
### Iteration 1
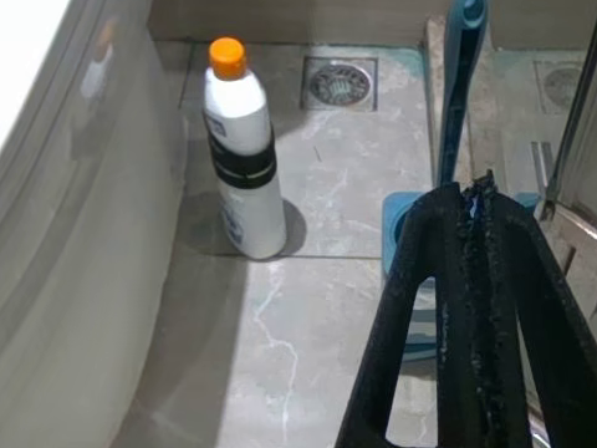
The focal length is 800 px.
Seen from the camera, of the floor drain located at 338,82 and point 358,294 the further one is the floor drain located at 338,82.
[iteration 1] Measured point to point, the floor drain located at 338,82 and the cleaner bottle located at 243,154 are 338mm apart.
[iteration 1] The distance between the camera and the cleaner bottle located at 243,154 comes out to 782mm.

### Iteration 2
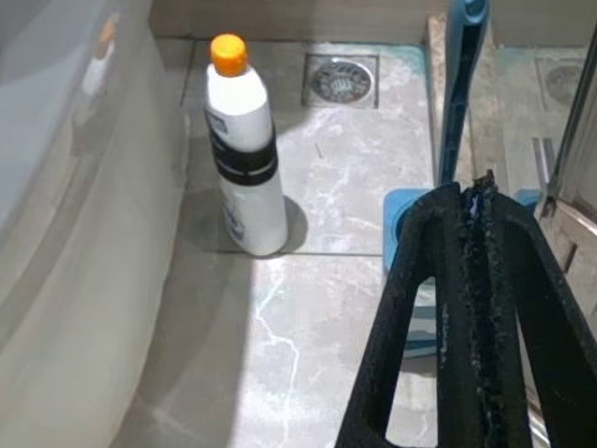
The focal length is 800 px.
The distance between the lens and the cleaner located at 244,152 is 782mm.

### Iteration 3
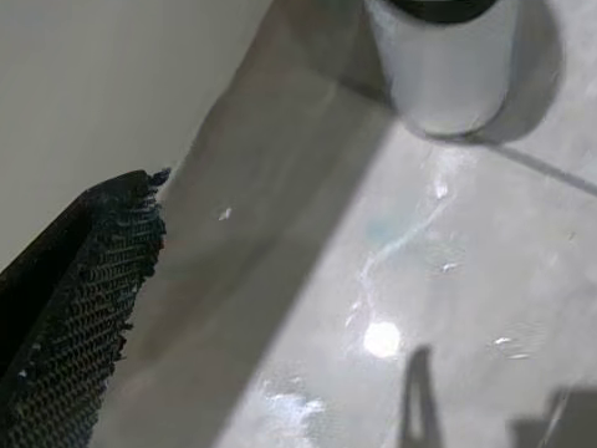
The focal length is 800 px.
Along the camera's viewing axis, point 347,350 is 359mm out.
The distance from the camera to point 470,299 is 351mm.
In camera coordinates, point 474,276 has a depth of 353mm.
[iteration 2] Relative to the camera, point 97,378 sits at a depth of 708mm.
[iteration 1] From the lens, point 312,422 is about 781mm away.
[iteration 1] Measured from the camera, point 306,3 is 1074mm away.
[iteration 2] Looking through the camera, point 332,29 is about 1105mm away.
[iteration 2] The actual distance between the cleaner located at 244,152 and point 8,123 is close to 316mm.
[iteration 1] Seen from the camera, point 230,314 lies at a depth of 874mm.
